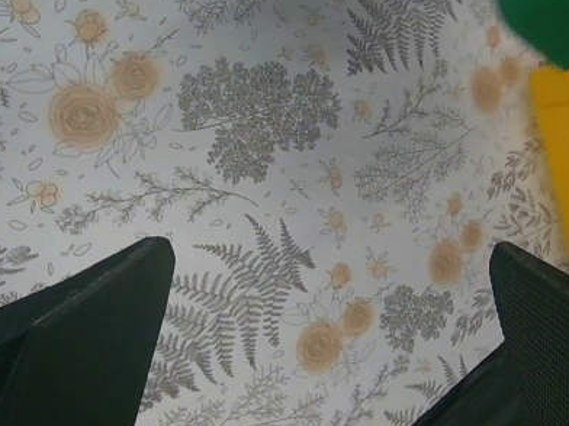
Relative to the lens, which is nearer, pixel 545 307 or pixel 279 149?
pixel 545 307

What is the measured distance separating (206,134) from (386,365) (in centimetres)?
24.4

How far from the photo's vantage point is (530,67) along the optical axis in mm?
563

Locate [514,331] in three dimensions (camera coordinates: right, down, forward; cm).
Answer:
(5.2, 2.7, 12.6)

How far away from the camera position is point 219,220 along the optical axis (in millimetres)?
400

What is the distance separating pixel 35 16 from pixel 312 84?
194 millimetres

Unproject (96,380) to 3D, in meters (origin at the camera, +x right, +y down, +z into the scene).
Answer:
(-0.035, 0.031, 0.110)

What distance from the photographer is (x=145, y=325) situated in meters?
0.14

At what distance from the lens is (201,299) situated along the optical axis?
0.40m

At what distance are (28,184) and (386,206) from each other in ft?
0.88

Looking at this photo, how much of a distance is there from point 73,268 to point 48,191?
0.05 m

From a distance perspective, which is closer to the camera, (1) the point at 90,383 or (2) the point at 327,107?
(1) the point at 90,383

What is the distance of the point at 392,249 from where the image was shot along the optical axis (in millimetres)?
478

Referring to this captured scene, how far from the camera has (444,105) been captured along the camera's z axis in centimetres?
50.4

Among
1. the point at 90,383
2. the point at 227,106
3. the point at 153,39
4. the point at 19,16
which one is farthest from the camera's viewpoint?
the point at 227,106

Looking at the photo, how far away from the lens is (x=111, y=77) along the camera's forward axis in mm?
361

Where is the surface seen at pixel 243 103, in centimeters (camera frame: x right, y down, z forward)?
(-2.9, -7.8, 40.5)

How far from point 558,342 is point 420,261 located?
398mm

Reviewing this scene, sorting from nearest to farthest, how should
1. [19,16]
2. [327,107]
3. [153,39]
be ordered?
[19,16] → [153,39] → [327,107]

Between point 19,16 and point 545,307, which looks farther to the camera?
point 19,16

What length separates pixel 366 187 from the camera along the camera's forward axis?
18.19 inches

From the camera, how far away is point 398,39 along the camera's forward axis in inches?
18.68

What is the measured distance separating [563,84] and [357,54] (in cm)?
22.3
